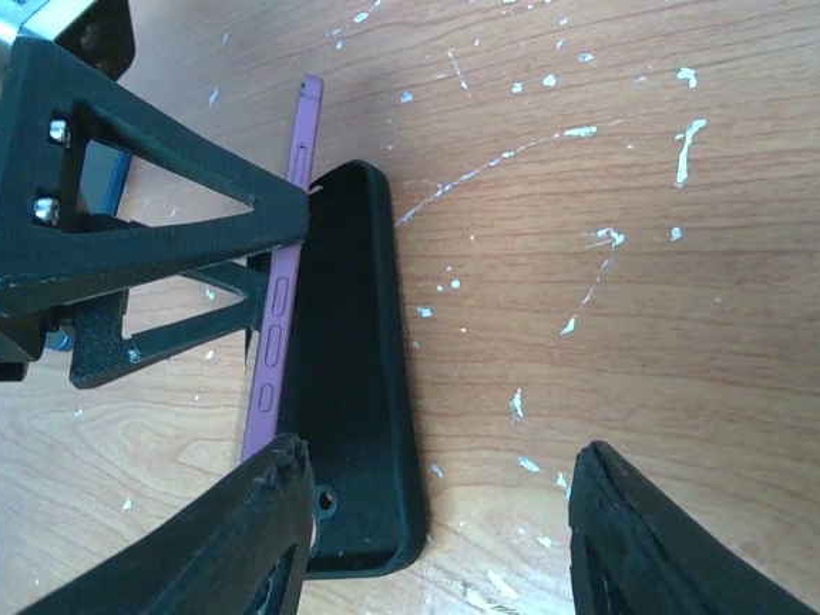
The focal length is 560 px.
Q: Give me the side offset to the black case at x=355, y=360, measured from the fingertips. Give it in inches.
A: Left: 1.3 inches.
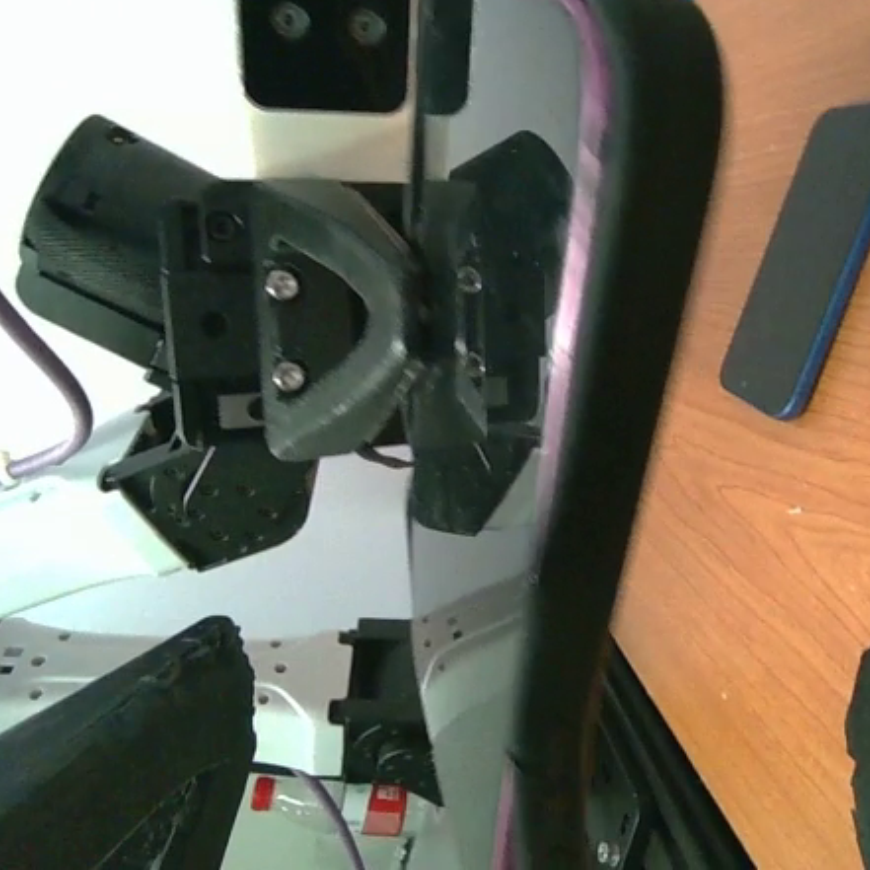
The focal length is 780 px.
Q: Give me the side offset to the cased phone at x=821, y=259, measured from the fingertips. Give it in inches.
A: Right: 4.7 inches.
